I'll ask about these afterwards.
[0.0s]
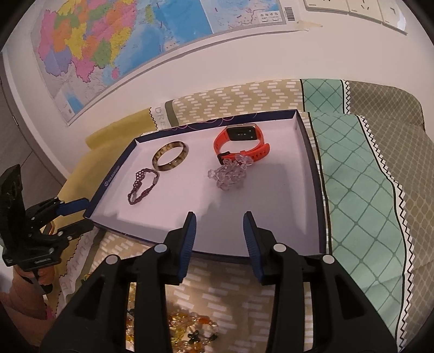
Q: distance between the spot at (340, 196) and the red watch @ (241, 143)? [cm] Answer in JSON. {"result_cm": 14.6}
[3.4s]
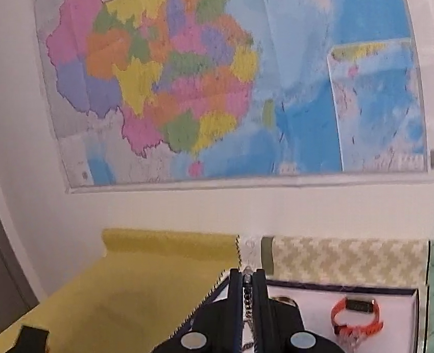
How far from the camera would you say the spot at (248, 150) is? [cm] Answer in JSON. {"result_cm": 53.8}
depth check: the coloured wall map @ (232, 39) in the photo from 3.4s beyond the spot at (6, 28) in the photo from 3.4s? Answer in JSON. {"result": false}
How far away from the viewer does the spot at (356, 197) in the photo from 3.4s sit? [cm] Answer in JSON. {"result_cm": 46.2}
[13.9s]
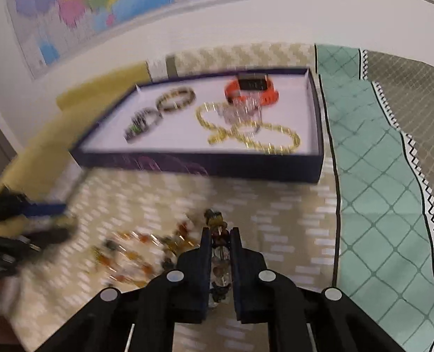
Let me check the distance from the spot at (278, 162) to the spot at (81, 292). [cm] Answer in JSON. {"result_cm": 19.6}
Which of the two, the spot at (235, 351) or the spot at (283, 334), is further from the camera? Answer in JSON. {"result": "spot at (235, 351)"}
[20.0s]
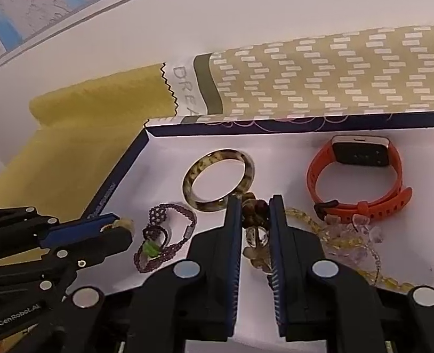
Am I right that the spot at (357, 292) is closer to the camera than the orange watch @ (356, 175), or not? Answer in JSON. {"result": true}
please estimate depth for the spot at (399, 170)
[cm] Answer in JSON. {"result_cm": 18.5}
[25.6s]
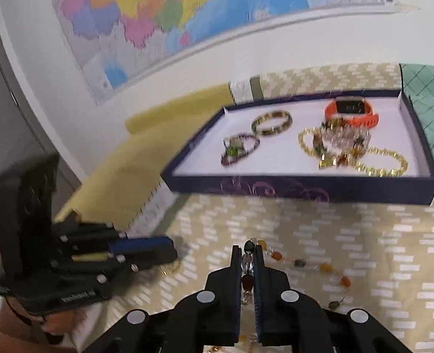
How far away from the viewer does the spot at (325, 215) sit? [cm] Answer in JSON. {"result_cm": 17.0}
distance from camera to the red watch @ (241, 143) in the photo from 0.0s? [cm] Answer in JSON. {"result_cm": 22.8}
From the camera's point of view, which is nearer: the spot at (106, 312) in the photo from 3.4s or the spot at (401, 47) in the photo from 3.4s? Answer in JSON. {"result": "spot at (401, 47) in the photo from 3.4s"}
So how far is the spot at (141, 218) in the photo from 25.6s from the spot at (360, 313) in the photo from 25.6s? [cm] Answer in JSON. {"result_cm": 27.7}
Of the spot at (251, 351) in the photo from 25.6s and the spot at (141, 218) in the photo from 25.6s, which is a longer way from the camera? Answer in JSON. {"result": "spot at (141, 218) in the photo from 25.6s"}
